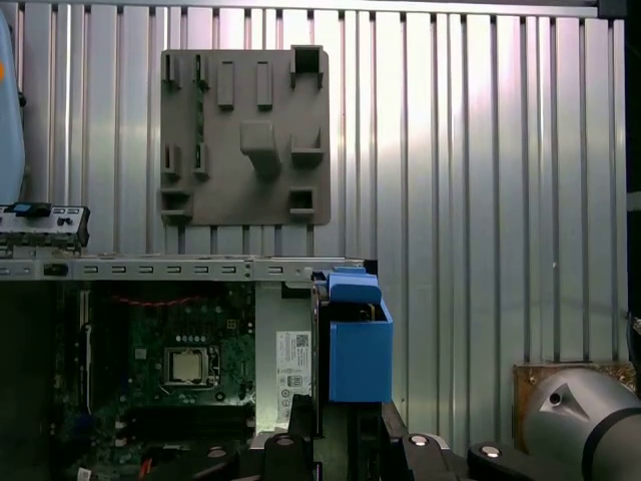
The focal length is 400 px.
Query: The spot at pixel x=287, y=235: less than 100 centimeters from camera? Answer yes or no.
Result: Yes.
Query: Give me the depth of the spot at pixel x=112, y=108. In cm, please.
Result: Approximately 49 centimeters.
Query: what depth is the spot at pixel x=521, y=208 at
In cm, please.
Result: Approximately 51 centimeters.
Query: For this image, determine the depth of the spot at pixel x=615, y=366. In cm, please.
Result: Approximately 50 centimeters.
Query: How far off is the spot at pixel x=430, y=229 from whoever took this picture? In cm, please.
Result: Approximately 50 centimeters.
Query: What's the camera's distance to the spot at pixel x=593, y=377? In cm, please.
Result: Approximately 47 centimeters.
